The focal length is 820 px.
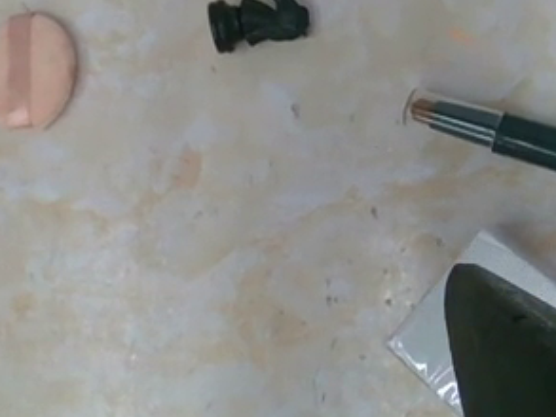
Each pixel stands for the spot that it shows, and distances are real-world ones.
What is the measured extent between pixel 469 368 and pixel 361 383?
0.215 m

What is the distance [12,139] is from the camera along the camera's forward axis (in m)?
0.411

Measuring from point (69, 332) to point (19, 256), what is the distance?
0.154 feet

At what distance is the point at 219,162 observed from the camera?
37.2 centimetres

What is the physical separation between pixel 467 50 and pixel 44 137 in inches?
8.18

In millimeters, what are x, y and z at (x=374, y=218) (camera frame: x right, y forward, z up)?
(40, 348, -4)

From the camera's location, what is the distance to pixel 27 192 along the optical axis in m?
0.407

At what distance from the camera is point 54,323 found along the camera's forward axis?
0.401m

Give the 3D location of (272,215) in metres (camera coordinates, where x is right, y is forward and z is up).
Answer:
(-0.003, 0.363, -0.002)

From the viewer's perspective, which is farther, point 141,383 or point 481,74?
point 141,383

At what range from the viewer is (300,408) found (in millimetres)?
358

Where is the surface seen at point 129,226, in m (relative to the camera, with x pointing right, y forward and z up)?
(-0.071, 0.387, -0.008)

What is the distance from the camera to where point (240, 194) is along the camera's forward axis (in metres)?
0.369

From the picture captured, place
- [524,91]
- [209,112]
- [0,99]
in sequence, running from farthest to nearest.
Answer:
[0,99] → [209,112] → [524,91]

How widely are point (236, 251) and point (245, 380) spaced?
2.24 inches

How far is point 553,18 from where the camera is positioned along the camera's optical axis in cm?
32.5

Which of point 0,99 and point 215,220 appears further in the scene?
point 0,99

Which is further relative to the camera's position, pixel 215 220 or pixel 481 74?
pixel 215 220

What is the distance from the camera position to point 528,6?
0.328m

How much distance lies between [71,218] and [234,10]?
131 mm

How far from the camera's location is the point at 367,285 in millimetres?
349

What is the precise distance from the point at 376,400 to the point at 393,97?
126mm

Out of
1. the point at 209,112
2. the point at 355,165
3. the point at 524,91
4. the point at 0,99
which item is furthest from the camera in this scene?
the point at 0,99
